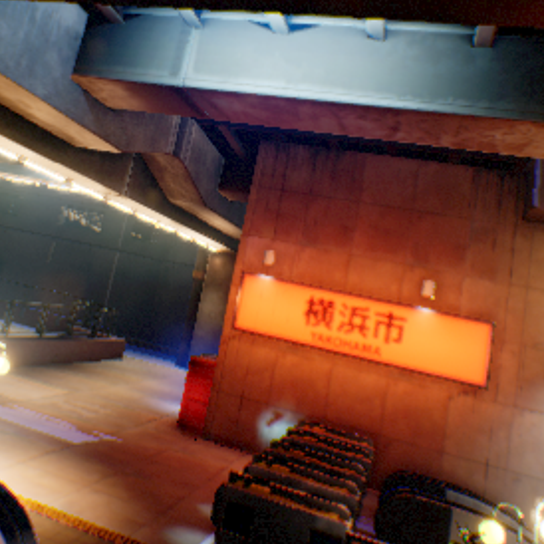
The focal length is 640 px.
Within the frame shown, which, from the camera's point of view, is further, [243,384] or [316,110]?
[243,384]

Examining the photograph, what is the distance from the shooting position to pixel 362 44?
36.9 feet

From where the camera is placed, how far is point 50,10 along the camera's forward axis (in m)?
11.1

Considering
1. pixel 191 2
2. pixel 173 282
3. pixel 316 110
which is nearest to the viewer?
pixel 191 2

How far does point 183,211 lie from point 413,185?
9411 millimetres

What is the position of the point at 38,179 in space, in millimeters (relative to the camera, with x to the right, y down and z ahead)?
(-12043, -4747, 31273)

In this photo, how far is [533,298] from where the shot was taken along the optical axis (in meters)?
17.7

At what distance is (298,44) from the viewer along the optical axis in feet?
37.7

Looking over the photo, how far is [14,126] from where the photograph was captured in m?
13.1

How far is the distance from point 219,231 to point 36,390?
39.9 ft

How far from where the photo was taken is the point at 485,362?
17638mm

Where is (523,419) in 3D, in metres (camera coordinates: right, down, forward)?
(6.07, 3.43, 17.58)

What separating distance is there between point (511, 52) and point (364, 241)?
8460mm

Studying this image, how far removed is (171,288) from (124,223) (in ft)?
19.7

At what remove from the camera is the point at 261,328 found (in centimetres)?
1879

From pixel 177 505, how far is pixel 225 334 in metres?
6.94

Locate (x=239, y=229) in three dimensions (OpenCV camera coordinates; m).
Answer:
(-1.49, -1.96, 27.59)

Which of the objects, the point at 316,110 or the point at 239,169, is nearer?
the point at 316,110

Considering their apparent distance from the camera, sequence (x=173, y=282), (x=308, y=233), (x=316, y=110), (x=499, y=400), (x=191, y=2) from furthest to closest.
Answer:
(x=173, y=282), (x=308, y=233), (x=499, y=400), (x=316, y=110), (x=191, y=2)

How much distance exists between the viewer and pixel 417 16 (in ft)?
24.9

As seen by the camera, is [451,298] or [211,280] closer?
[451,298]

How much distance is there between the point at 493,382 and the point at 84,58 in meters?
12.9

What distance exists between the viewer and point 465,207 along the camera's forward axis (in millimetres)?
18185
